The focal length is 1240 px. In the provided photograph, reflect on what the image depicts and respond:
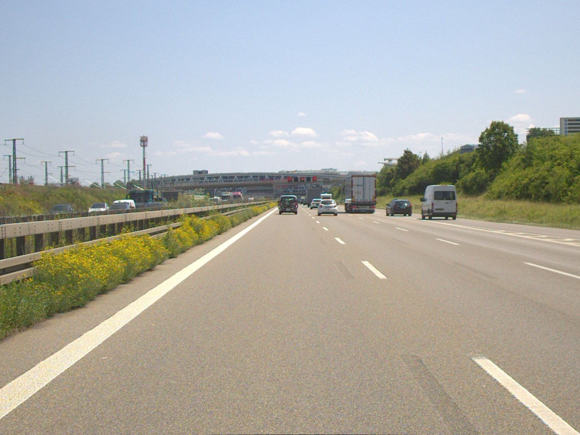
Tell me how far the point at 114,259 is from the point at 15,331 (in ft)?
20.2

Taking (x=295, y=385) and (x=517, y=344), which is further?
(x=517, y=344)

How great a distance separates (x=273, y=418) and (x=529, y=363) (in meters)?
3.61

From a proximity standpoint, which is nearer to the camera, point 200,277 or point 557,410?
point 557,410

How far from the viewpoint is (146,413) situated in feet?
28.2

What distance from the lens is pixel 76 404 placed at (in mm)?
8926

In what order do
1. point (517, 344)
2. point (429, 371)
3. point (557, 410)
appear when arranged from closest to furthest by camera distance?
1. point (557, 410)
2. point (429, 371)
3. point (517, 344)

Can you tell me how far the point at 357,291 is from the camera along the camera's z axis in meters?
19.5

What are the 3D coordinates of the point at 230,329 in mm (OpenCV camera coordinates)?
(-670, 1242, 13890)

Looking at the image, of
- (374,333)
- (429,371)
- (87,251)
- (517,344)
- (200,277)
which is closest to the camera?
(429,371)

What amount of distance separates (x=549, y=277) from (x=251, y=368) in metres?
13.2

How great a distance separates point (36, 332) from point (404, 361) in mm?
4339

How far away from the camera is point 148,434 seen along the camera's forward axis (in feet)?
25.7

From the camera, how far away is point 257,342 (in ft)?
41.4

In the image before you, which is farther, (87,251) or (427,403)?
(87,251)

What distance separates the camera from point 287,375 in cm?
1040

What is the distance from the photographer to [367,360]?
11354mm

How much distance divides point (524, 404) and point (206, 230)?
100ft

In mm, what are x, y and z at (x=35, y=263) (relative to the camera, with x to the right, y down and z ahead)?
(-3420, 610, 16732)

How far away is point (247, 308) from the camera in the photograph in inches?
649

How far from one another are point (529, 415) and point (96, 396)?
3168 millimetres

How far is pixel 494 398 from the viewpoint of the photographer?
9.23 metres

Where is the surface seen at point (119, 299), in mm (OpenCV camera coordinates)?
(-2452, 1165, 17868)
